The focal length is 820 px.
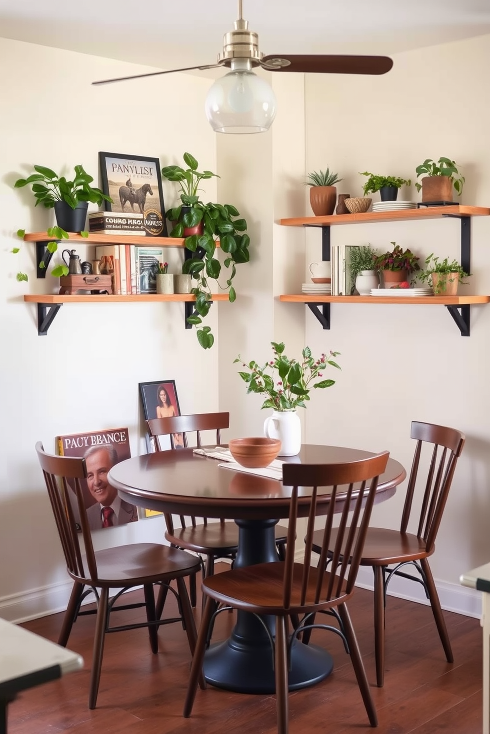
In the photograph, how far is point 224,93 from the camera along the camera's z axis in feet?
7.84

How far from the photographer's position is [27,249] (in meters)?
3.64

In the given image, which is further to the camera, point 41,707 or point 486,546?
point 486,546

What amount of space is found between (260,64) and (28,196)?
1.59 meters

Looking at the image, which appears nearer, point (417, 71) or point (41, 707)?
point (41, 707)

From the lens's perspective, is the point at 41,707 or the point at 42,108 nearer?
the point at 41,707

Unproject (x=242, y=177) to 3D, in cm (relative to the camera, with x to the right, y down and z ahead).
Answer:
(-1, -99, 427)

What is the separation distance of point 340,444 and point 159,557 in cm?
137

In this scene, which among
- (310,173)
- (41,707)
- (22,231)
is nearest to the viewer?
(41,707)

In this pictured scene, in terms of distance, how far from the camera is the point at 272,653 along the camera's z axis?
3109 mm

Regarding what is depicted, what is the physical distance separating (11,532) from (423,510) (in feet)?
5.92

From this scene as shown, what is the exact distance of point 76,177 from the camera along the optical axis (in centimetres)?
365

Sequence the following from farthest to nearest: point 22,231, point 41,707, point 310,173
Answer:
point 310,173 → point 22,231 → point 41,707

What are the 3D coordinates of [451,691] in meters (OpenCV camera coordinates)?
(0.75, 1.19, 2.99)

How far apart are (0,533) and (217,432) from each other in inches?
42.5

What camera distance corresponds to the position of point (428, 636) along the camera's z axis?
3.50 m

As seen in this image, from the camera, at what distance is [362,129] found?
3.99 m

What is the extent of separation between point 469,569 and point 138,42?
279cm

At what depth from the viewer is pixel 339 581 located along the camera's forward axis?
2729mm

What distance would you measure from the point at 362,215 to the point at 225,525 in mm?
1556

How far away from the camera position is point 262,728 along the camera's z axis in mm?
2742

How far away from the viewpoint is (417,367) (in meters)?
3.86

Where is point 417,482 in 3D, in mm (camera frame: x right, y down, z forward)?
(819, 549, 3893)
